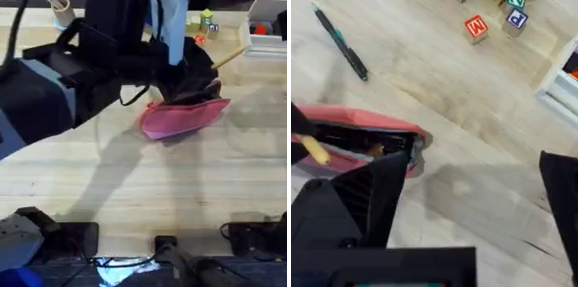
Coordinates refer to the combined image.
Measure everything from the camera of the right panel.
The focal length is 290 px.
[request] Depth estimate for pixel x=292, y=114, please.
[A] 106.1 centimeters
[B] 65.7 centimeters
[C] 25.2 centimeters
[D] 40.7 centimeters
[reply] C
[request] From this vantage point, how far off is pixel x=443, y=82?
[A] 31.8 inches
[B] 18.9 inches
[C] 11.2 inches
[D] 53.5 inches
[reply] B
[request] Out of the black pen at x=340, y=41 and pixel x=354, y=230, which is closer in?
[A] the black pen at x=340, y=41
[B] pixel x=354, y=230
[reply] B
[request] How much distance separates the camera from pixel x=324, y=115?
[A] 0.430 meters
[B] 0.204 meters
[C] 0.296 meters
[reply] A
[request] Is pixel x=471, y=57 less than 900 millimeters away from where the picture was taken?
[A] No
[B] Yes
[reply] B
